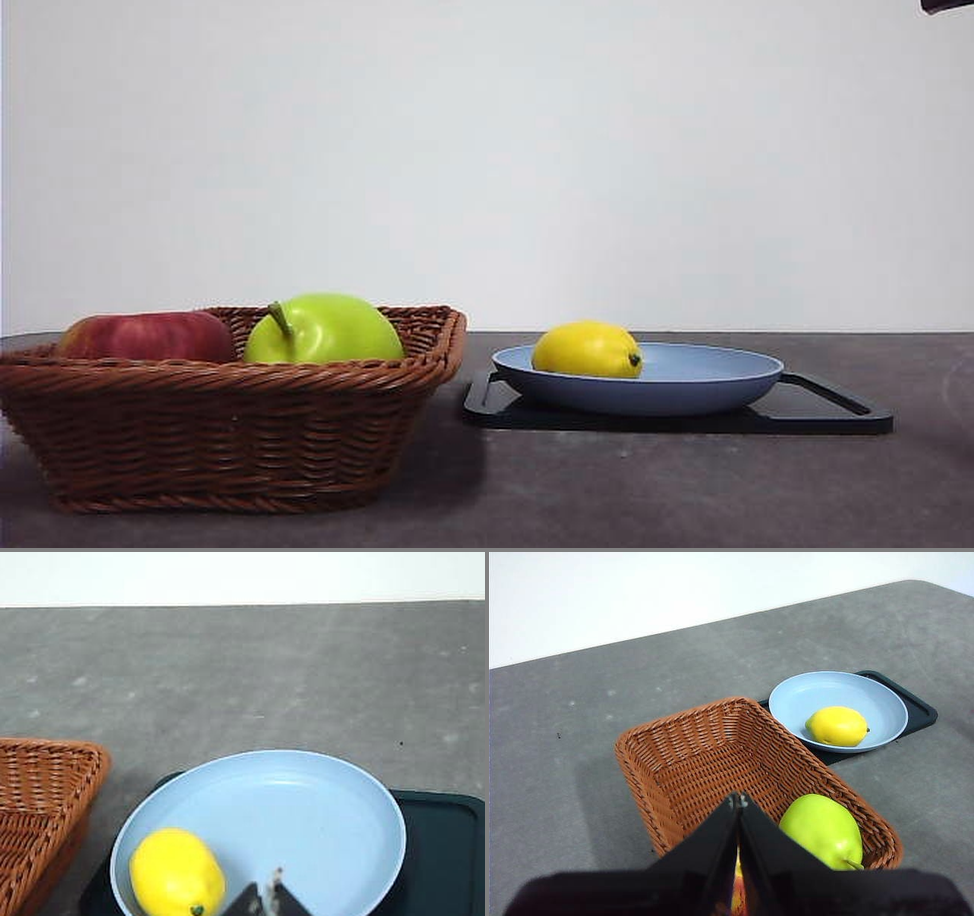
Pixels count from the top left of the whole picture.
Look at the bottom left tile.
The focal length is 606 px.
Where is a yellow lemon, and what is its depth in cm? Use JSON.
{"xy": [175, 877], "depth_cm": 35.2}
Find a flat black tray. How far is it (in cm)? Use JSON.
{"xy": [442, 892], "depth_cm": 38.4}
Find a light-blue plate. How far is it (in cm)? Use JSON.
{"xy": [321, 811], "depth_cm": 44.3}
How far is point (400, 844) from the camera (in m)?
0.38
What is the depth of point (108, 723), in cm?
60.3
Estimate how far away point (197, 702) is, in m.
0.61
